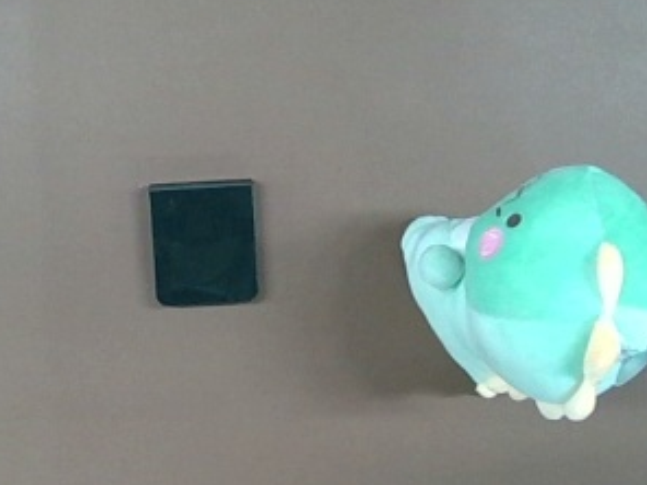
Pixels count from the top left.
Estimate the real-world distance between the spot at pixel <95, 455> and the spot at pixel <477, 99>.
A) 0.100 m
B) 0.192 m
C) 0.370 m
C
Estimate the distance between the camera and the spot at pixel <595, 418>.
A) 1.197 m
B) 0.638 m
B
How far away does the spot at pixel <217, 173> sit from the point where this was shot?
A) 0.299 m
B) 0.589 m
B
Under 0.34 m from the camera, the spot at pixel <66, 73>?
A) No
B) Yes
A
